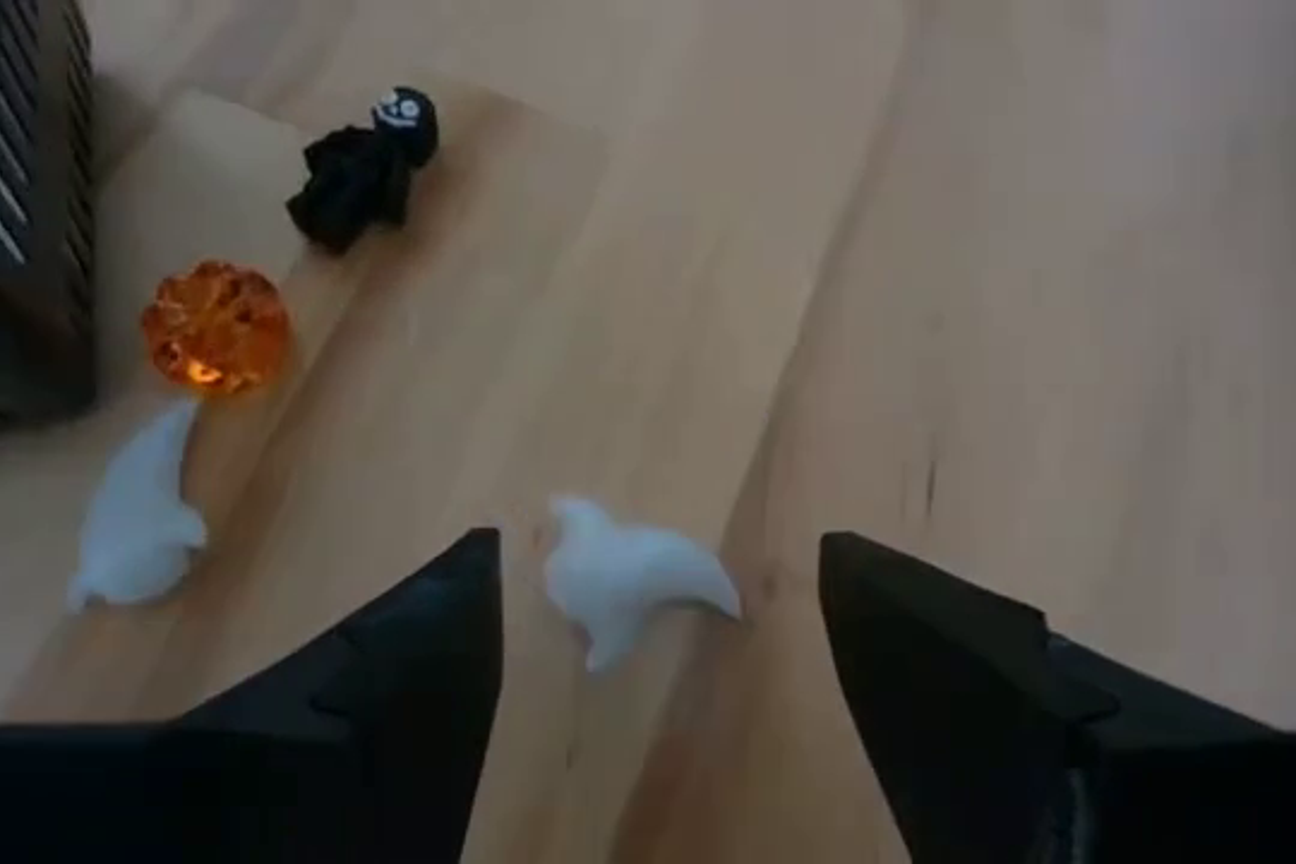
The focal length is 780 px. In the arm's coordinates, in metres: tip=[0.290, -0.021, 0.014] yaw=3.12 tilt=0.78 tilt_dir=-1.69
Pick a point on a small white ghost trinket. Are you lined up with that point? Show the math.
Small white ghost trinket: pixel (634, 579)
Where the gripper would land if lowered straight down: (660, 606)
Offset right in the picture ≈ -0.004 m
Offset up in the picture ≈ 0.005 m
Picture right, in the arm's axes = (cos(yaw), sin(yaw)) = (cos(3.12), sin(3.12)) = (-1.000, 0.022)
Picture up, in the arm's axes = (-sin(yaw), cos(yaw)) = (-0.022, -1.000)
Move = offset right · picture right + offset up · picture up = -0.004 · (-1.000, 0.022) + 0.005 · (-0.022, -1.000) = (0.004, -0.005) m
Target = tip + move = (0.290, -0.021) + (0.004, -0.005) = (0.294, -0.026) m
Length of the move = √(0.004² + (-0.005)²) = 0.006 m
Lined up (within 0.02 m)? 0.006 < 0.02, so yes
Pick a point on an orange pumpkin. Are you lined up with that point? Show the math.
Orange pumpkin: pixel (212, 330)
Where the gripper would land if lowered straight down: (660, 606)
Offset right in the picture ≈ -0.077 m
Offset up in the picture ≈ 0.044 m
Picture right, in the arm's axes = (cos(yaw), sin(yaw)) = (cos(3.12), sin(3.12)) = (-1.000, 0.022)
Picture up, in the arm's axes = (-sin(yaw), cos(yaw)) = (-0.022, -1.000)
Move = offset right · picture right + offset up · picture up = -0.077 · (-1.000, 0.022) + 0.044 · (-0.022, -1.000) = (0.076, -0.046) m
Target = tip + move = (0.290, -0.021) + (0.076, -0.046) = (0.366, -0.067) m
Length of the move = √(0.076² + (-0.046)²) = 0.089 m
Lined up (within 0.02 m)? 0.089 ≥ 0.02, so no
